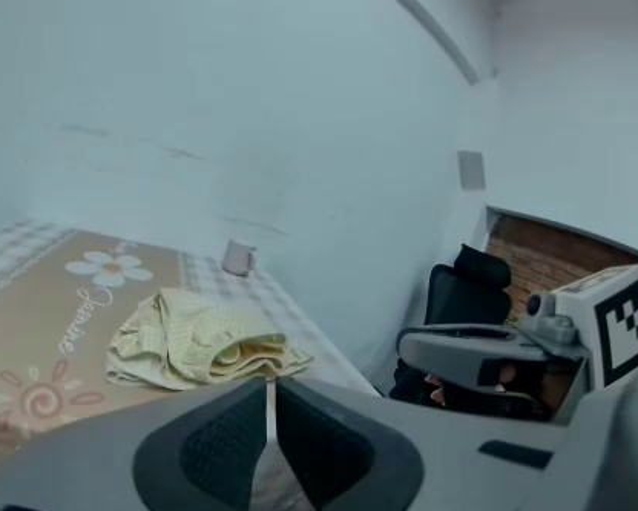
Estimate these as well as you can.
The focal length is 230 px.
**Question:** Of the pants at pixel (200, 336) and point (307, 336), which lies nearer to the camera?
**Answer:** That's the pants at pixel (200, 336).

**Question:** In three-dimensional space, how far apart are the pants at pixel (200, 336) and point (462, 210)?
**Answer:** 152.0 cm

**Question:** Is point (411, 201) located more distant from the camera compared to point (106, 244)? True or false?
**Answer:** True

